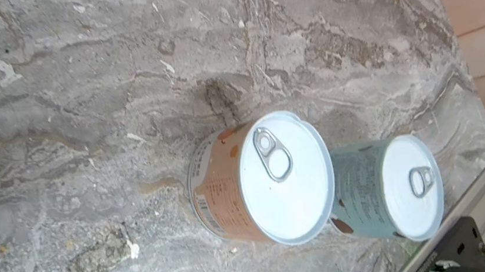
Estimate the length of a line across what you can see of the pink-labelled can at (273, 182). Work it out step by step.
Physical size ≈ 9.4 cm
Opposite edges: (195, 210), (331, 162)
Size in pixels = sqrt((331 - 195)^2 + (210 - 162)^2) = 144 px
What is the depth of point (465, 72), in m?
0.51
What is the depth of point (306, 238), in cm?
23.4
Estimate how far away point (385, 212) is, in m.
0.28
